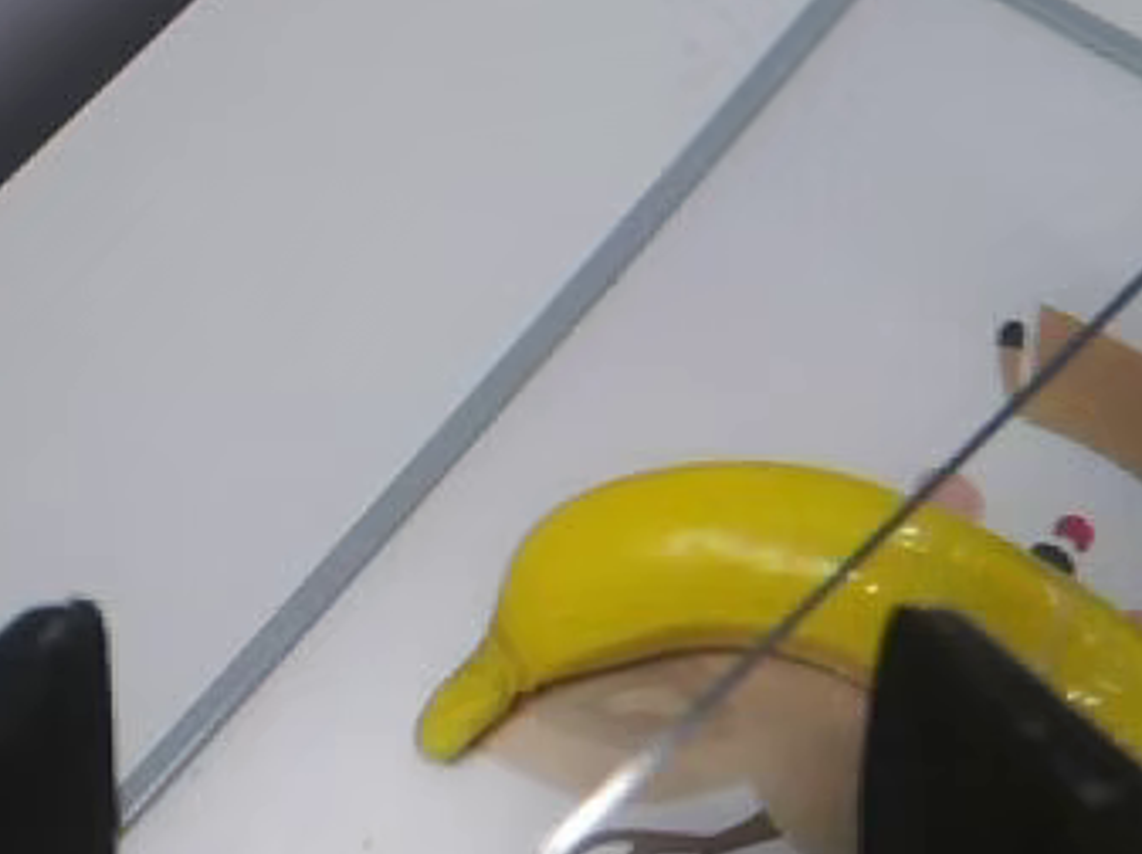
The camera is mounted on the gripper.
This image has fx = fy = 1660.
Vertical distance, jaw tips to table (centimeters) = 21.1
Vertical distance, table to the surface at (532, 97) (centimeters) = 0.0
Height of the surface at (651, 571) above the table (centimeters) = 2.5
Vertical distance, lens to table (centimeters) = 33.1
